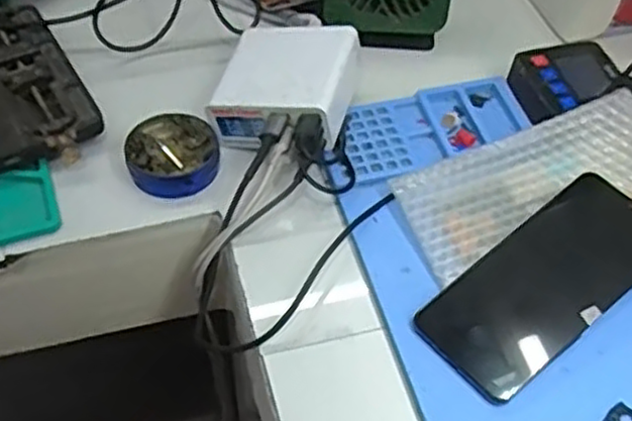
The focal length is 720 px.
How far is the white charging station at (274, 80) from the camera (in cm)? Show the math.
Edges: (214, 90), (355, 90)
True size ≈ 9.9 cm
Size in pixels = 355 − 214 = 141 px
Distance from the camera = focal length × true size ÷ size in pixels = 720 × 9.9 ÷ 141 = 50.6 cm
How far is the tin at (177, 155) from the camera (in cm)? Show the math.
Edges: (124, 154), (220, 154)
True size ≈ 6.6 cm
Size in pixels = 220 − 124 = 96 px
Distance from the camera = focal length × true size ÷ size in pixels = 720 × 6.6 ÷ 96 = 49.5 cm
